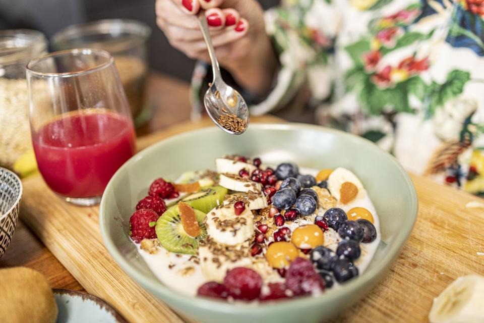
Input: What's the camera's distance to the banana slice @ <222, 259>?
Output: 34.3 cm
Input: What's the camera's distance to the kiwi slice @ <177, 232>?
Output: 37.3 cm
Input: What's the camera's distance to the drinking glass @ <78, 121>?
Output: 41.0 cm
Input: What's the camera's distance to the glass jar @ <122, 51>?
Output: 56.1 cm
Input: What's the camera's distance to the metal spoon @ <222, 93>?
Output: 43.7 cm
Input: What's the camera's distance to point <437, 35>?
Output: 47.5 cm
